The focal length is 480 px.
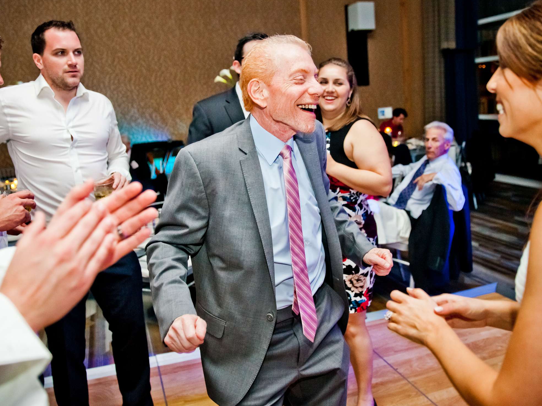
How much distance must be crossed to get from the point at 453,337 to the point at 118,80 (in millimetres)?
5484

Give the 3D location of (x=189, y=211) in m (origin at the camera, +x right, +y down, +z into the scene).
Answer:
(-0.25, 0.03, 1.49)

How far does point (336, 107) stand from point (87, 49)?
4.22 meters

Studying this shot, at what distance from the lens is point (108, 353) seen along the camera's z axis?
3129 millimetres

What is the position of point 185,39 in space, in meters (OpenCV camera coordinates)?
(-1.04, -2.00, 5.93)

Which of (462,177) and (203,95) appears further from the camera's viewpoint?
(203,95)

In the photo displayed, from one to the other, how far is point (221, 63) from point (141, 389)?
456 centimetres

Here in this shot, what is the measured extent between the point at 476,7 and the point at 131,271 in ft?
20.9

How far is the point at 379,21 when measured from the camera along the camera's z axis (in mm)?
6846

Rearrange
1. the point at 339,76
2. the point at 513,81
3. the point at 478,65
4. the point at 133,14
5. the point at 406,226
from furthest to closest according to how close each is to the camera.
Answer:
the point at 478,65, the point at 133,14, the point at 406,226, the point at 339,76, the point at 513,81

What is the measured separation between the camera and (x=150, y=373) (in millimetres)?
2525

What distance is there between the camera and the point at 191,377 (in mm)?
2810

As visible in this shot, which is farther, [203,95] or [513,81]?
[203,95]

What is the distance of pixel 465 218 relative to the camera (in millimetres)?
3472

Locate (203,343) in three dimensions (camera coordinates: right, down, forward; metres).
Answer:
(-0.21, 0.44, 1.51)

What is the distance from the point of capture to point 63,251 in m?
0.71

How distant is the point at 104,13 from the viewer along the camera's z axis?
558cm

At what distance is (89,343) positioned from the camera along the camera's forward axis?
3.28 m

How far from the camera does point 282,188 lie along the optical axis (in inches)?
62.1

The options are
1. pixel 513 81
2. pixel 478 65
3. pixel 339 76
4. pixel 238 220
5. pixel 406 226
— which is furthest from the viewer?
pixel 478 65

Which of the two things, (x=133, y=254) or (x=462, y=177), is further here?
(x=462, y=177)

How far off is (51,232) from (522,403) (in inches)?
32.9

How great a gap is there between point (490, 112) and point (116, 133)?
273 inches
